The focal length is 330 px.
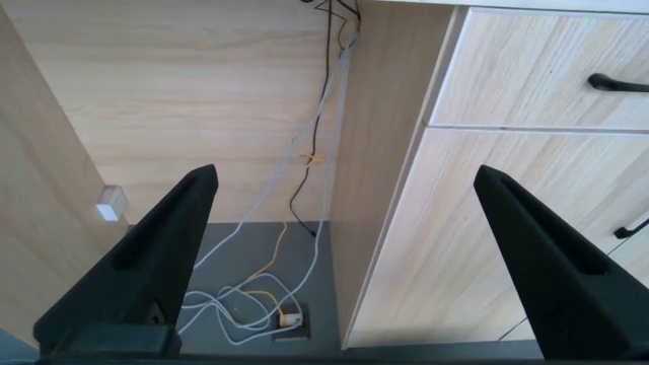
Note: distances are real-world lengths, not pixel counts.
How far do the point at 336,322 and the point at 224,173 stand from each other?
56.1 cm

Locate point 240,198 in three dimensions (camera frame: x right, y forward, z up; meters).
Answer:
(-0.277, 1.125, -0.020)

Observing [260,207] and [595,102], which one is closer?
[595,102]

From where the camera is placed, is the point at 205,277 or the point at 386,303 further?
the point at 205,277

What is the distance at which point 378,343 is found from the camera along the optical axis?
2.885 ft

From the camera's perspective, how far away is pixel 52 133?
0.81 metres

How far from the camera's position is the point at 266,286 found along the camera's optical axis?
3.510 ft

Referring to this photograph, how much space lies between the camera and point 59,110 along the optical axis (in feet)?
2.75

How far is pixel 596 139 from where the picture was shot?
1.338 feet

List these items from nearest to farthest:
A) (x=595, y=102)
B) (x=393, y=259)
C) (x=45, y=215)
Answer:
(x=595, y=102)
(x=393, y=259)
(x=45, y=215)

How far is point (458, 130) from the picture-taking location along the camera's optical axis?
0.38 metres

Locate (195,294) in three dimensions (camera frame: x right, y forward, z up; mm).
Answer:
(-395, 1043, -311)

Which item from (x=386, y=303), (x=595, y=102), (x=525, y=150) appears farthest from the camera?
(x=386, y=303)

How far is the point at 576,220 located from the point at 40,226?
3.509 feet

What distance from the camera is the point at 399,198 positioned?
46.5 cm

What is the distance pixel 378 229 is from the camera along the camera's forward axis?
1.800ft

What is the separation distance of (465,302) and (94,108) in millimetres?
999

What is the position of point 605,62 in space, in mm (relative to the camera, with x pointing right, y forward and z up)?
(273, 334, 128)

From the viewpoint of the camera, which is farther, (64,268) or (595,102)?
(64,268)

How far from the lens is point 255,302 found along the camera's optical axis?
40.90 inches

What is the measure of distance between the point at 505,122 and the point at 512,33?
103 mm

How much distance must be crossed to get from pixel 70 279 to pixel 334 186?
0.75m

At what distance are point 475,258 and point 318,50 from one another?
1.814ft
